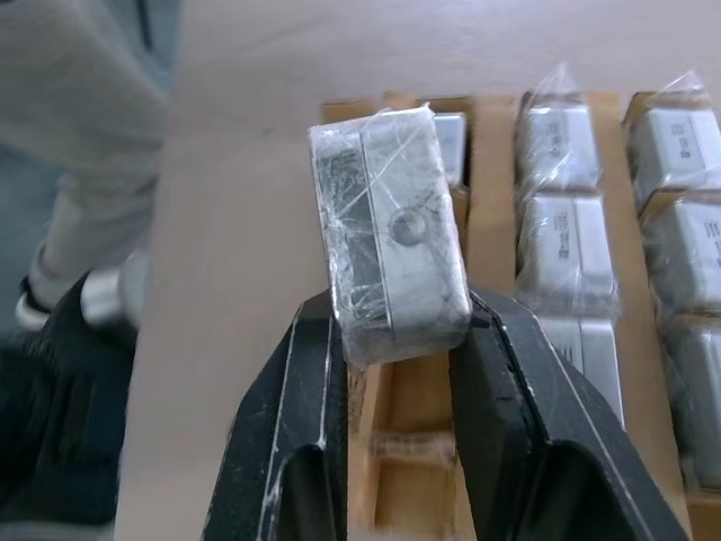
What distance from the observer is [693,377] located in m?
0.12

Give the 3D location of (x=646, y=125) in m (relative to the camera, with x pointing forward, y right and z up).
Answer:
(0.163, 0.107, 0.053)

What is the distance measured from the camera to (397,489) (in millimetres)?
126

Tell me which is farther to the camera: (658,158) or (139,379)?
(139,379)

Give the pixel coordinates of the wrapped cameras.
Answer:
[687,138]

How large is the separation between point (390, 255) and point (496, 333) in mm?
22

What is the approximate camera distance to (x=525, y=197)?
156mm

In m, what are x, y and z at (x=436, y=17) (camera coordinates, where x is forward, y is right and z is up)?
(0.279, 0.052, 0.159)

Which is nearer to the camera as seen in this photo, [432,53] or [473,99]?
[473,99]

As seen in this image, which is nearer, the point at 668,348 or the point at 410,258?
the point at 410,258

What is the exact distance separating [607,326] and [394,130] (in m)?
0.09

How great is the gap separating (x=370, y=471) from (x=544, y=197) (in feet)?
0.34

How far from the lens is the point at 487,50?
25.8 cm

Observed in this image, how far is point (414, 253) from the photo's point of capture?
7.8cm

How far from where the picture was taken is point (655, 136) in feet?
0.52

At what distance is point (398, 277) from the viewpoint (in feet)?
0.25

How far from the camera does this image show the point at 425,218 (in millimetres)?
80

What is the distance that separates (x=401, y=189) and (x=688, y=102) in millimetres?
147
